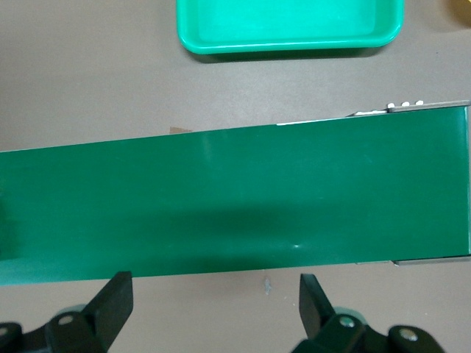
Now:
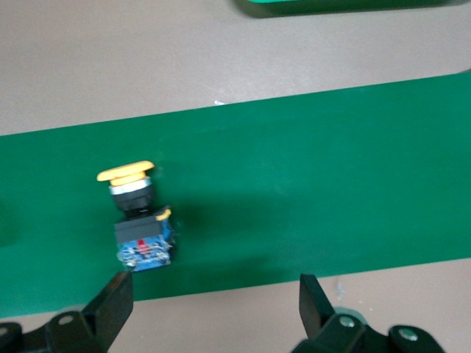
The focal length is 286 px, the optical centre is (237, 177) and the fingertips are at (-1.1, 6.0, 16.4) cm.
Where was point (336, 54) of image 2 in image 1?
[267, 93]
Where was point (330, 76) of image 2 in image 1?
[262, 111]
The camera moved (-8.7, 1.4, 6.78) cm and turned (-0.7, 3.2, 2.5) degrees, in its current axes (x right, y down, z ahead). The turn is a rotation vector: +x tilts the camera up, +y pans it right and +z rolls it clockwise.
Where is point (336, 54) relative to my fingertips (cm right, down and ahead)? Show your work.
In image 1: (267, 93)
Lens distortion: small
With the camera's turn undone = (267, 93) rotated by (0.7, -3.2, -2.5) degrees = (247, 89)
Parallax in x = 247 - 336 = -89 px
Pixels from centre = 247 - 237 = 10 px
Depth = (focal length · move right - pixels from centre · move ahead) / parallax = (286 · (-8.7) - 10 · 6.78) / (-89) = (-2488.2 - 67.8) / (-89) = -2556 / (-89) = 28.7 cm
Right of the camera ≈ 10.1 cm
Down from the camera ≈ -12.5 cm
From the fingertips = (right, down, depth) - fingertips = (10.1, -12.5, 28.7) - (-1.1, 6.0, 16.4) = (11.2, -18.5, 12.3) cm
Between the fingers? no
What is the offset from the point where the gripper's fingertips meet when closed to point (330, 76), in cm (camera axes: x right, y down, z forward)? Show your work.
In image 1: (262, 111)
Lens distortion: small
With the camera's turn undone = (262, 111) rotated by (0.7, -3.2, -2.5) degrees = (243, 107)
Parallax in x = 243 - 330 = -87 px
Pixels from centre = 243 - 237 = 6 px
Depth = (focal length · move right - pixels from centre · move ahead) / parallax = (286 · (-8.7) - 6 · 6.78) / (-87) = (-2488.2 - 40.68) / (-87) = -2528.88 / (-87) = 29.1 cm
Right of the camera ≈ 9.6 cm
Down from the camera ≈ -10.4 cm
From the fingertips = (right, down, depth) - fingertips = (9.6, -10.4, 29.1) - (-1.1, 6.0, 16.4) = (10.7, -16.4, 12.7) cm
Between the fingers? no
